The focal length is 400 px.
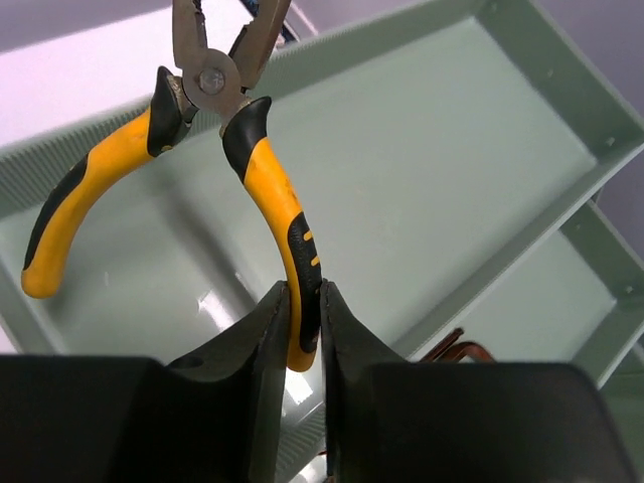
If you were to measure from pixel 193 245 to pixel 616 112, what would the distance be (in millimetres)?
305

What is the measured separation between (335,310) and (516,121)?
9.88 inches

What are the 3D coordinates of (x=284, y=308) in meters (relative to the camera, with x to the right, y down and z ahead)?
(-0.012, 0.018, 0.120)

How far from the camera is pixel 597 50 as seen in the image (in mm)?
303

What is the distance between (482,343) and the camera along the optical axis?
0.980 ft

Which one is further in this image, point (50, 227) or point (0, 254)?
point (0, 254)

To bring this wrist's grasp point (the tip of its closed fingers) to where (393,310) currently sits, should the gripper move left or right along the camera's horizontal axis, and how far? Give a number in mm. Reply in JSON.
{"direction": "right", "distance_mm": 45}

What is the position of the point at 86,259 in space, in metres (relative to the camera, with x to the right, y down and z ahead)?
(-0.112, 0.005, 0.186)

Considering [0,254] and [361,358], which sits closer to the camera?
[361,358]

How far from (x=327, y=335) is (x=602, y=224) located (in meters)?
0.335

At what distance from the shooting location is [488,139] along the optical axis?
27.5cm

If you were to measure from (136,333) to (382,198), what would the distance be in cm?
15.1

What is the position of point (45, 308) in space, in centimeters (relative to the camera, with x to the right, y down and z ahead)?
(-12.4, 2.7, 17.5)

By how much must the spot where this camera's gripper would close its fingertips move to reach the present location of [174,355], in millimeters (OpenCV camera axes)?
(-62, 33, 32)

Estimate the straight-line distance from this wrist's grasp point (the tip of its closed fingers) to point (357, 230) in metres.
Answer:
0.084

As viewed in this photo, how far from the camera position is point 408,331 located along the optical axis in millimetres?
212

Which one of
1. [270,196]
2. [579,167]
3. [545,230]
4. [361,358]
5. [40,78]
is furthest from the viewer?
[40,78]

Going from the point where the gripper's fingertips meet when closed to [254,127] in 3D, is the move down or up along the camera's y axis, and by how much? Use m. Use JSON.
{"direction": "up", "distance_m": 0.053}

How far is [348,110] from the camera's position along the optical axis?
251 mm

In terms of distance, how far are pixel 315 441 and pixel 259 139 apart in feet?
0.396

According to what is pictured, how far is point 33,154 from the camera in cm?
16.2

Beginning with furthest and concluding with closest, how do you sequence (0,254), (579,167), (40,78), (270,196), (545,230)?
(40,78) > (579,167) > (545,230) > (0,254) > (270,196)

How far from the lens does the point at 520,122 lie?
290mm

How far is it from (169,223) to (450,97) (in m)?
0.209

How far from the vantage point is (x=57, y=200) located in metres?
0.133

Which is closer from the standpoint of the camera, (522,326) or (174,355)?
(174,355)

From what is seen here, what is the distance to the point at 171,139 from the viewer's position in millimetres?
125
